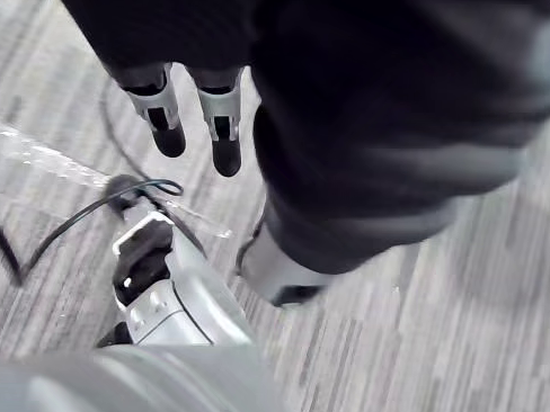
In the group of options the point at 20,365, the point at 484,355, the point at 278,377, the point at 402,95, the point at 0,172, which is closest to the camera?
the point at 402,95

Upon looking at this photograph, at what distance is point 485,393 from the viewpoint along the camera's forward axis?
854 millimetres

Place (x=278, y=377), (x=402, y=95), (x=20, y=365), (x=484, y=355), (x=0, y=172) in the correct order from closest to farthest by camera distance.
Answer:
1. (x=402, y=95)
2. (x=20, y=365)
3. (x=0, y=172)
4. (x=278, y=377)
5. (x=484, y=355)

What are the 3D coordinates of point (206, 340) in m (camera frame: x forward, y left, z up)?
(0.313, 0.063, -0.125)

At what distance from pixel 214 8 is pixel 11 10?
0.65 metres

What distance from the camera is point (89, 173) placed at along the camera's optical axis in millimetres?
548

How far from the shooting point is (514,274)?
912 millimetres

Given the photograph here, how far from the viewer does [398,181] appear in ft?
0.27

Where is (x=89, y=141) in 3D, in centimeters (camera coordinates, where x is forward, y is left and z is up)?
(54.9, 30.1, 10.5)

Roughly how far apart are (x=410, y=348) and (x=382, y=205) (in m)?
0.81

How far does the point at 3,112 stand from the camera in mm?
509

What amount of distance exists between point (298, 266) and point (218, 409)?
0.371 feet

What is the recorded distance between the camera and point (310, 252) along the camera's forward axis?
129mm

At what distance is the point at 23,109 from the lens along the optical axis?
1.700ft

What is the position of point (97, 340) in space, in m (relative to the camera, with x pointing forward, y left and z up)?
(0.540, 0.287, -0.218)

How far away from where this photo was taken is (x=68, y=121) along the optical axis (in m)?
0.54

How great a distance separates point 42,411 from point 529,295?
3.680 ft

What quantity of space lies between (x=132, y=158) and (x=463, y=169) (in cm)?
57.4

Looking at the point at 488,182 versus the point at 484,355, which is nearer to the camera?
the point at 488,182

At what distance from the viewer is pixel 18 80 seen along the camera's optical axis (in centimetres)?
51.7

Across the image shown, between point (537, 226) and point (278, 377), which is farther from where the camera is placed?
point (537, 226)

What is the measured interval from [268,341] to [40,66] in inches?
24.07

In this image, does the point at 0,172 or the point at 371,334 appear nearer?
the point at 0,172
